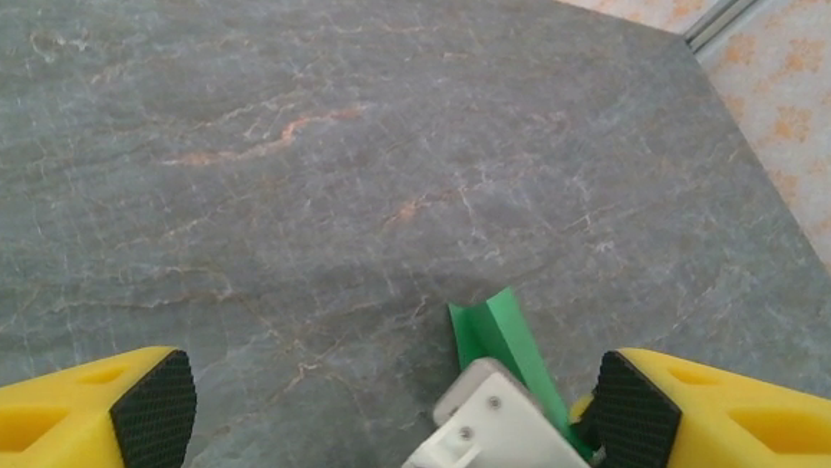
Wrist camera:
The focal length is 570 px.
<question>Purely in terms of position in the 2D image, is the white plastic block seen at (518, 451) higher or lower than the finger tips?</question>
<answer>lower</answer>
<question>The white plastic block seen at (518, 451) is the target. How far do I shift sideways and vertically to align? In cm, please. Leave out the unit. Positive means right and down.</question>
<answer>5.6, 15.2</answer>
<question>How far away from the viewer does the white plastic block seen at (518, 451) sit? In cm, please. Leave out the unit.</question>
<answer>25.0</answer>
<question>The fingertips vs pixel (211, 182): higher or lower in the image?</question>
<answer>lower</answer>
